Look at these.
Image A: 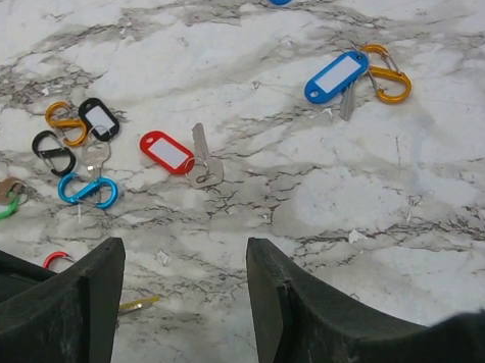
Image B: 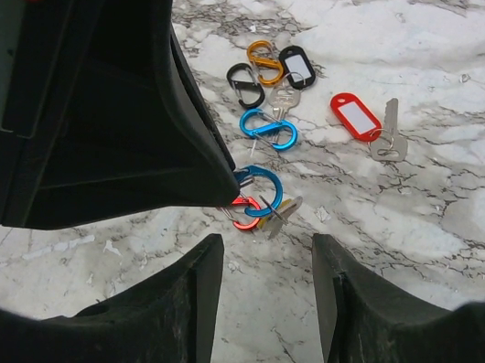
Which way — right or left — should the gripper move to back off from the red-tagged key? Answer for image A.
right
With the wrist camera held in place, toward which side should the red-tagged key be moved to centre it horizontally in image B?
left
